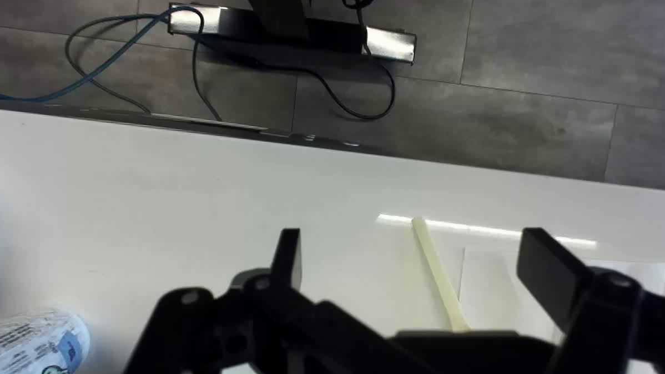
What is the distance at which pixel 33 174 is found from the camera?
324 millimetres

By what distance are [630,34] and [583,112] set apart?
0.787 ft

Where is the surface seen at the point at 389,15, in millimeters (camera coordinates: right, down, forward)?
(156, -465, 1111)

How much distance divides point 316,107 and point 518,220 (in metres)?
0.873

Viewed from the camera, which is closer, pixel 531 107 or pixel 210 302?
pixel 210 302

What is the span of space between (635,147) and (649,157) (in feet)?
0.158

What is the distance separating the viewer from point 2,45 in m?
1.142

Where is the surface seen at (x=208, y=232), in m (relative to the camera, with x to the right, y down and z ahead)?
(-0.099, 0.037, 0.328)

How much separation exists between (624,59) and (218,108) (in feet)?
3.686

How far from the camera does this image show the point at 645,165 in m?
1.137

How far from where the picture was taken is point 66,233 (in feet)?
1.077

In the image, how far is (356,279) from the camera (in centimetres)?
32.9

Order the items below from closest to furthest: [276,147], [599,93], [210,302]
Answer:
[210,302] < [276,147] < [599,93]

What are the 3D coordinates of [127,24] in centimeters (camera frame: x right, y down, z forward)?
(-56.0, -44.5, 112.7)

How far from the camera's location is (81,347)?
310 millimetres

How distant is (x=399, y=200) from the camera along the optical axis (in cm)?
32.1

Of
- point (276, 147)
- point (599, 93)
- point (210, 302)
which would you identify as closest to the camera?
point (210, 302)

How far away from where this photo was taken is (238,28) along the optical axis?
1015 millimetres

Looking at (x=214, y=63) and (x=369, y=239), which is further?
(x=214, y=63)

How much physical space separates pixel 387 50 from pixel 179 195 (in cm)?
82.2

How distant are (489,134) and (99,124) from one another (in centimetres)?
102.8

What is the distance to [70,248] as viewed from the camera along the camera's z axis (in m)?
0.329

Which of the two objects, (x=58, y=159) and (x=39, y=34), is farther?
(x=39, y=34)
